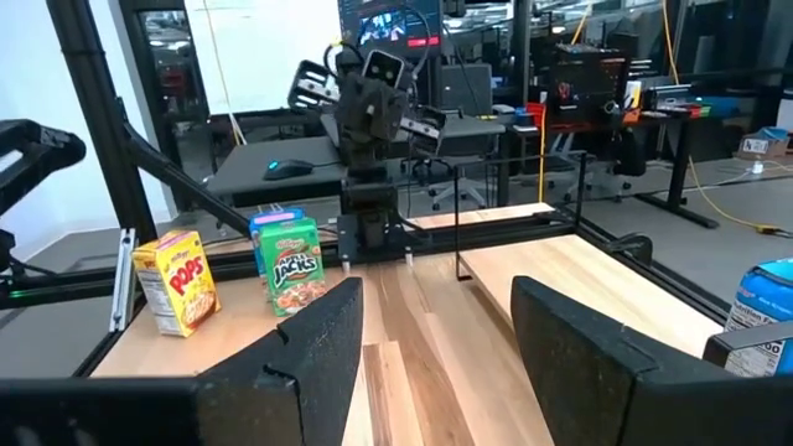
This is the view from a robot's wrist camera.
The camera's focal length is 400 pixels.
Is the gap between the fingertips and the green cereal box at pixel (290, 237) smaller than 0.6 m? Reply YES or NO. YES.
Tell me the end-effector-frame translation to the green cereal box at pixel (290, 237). 0.159 m to the left, then 0.144 m down, then 0.380 m forward.
